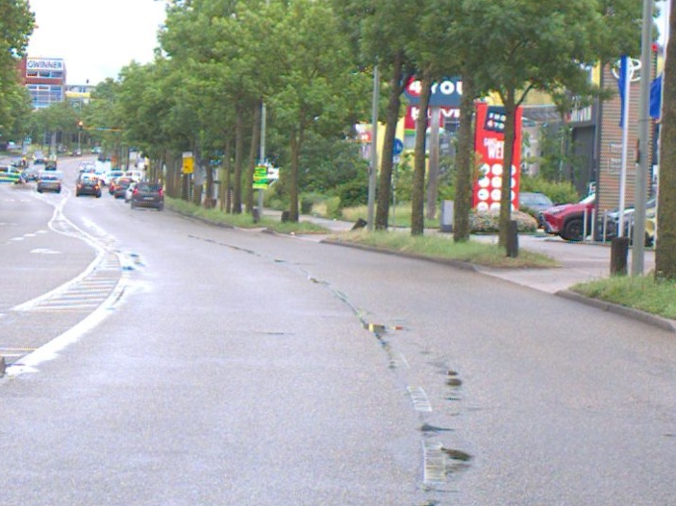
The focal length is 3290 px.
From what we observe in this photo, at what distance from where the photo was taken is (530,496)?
16.5 metres

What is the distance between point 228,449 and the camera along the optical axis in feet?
61.8

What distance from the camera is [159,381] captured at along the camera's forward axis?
25.2 metres

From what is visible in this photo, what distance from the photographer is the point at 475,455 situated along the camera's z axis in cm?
1915

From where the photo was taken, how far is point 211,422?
20734 millimetres
